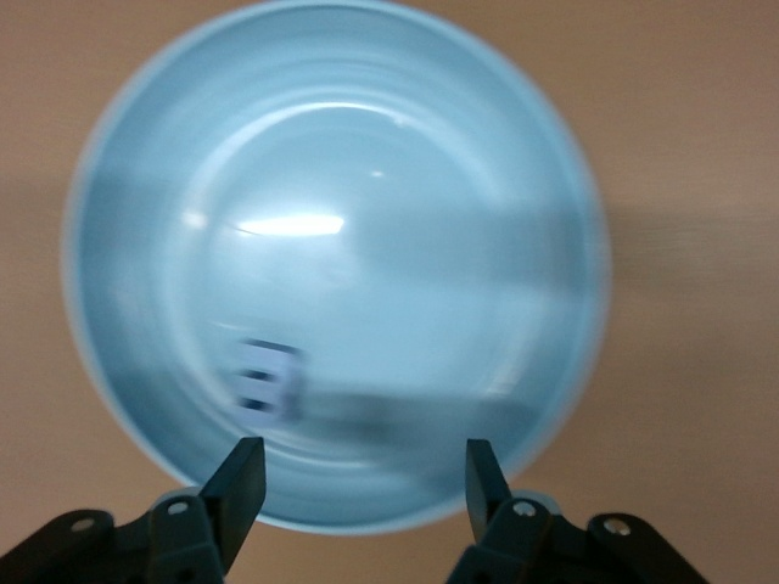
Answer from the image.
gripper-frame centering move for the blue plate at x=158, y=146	8.0cm left, 11.8cm up
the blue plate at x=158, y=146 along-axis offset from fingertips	2.6cm
